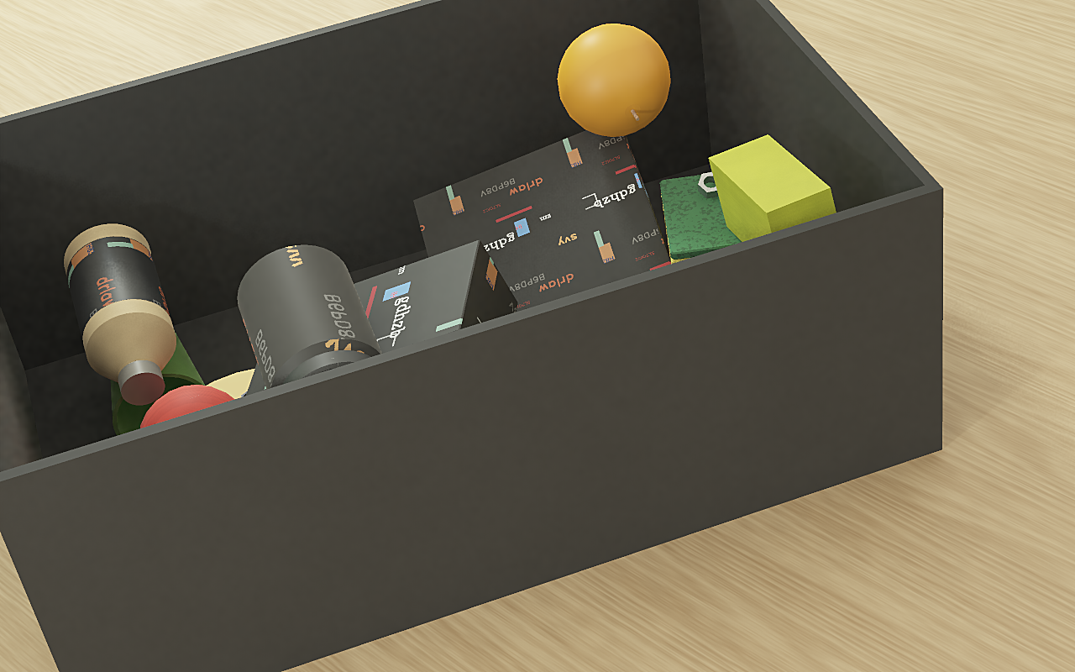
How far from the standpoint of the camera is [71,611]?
3.893ft

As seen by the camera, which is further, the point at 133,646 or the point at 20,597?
the point at 20,597

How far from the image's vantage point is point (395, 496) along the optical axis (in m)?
1.216

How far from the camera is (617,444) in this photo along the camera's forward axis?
4.107 ft

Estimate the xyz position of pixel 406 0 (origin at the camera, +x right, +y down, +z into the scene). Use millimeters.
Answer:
(-128, -329, 1933)

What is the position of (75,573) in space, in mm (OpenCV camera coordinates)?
(-275, 141, 1170)

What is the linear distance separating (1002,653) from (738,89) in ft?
1.676

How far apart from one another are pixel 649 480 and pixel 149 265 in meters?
0.406

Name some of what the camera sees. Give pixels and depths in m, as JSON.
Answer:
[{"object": "bottle", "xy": [121, 309], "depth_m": 1.364}]

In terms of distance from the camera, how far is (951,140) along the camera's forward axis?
1.634 m

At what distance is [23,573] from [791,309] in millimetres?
493

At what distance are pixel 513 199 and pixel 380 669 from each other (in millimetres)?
376

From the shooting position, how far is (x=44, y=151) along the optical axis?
4.735 ft

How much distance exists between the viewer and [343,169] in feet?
5.034

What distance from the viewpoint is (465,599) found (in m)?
1.288

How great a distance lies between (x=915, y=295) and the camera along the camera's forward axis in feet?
4.134

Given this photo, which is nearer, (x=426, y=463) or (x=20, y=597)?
(x=426, y=463)

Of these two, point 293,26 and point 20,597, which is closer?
point 20,597
